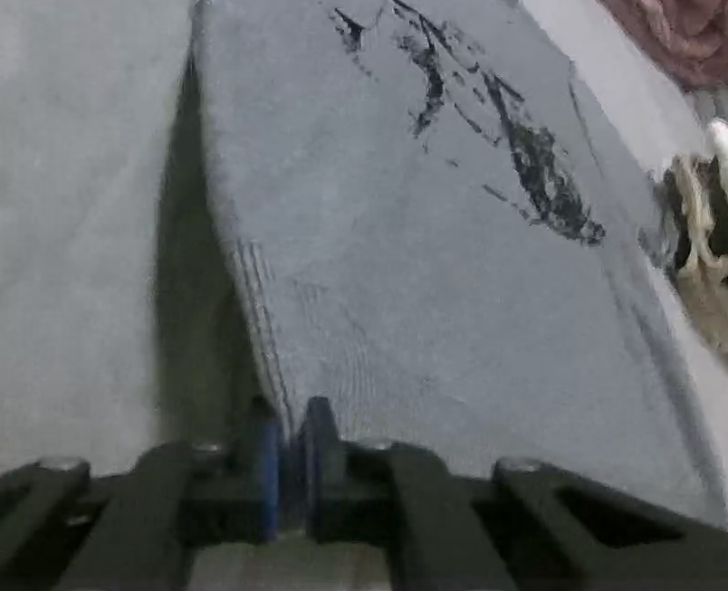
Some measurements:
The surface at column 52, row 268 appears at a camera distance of 0.181 metres.
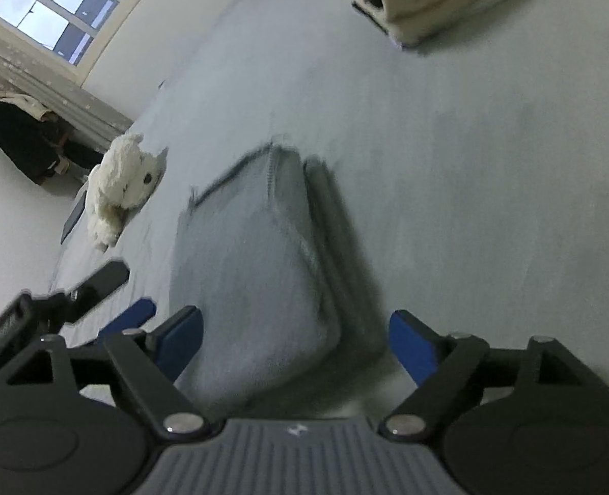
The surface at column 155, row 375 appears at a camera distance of 0.072 metres.
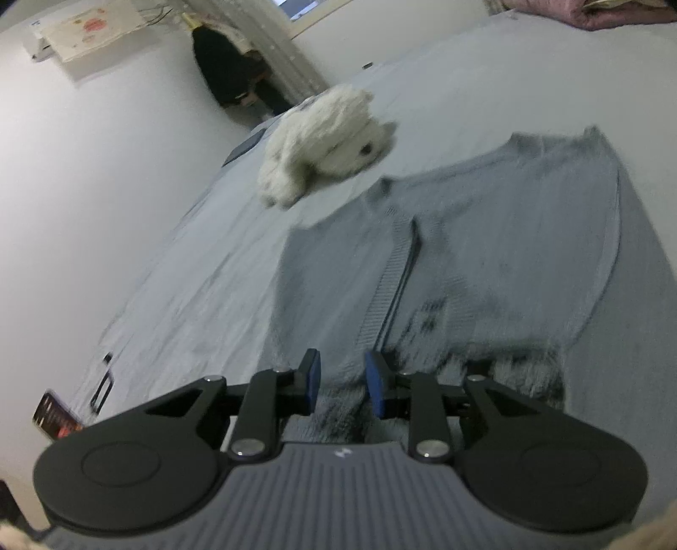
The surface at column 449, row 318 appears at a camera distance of 0.178 metres.
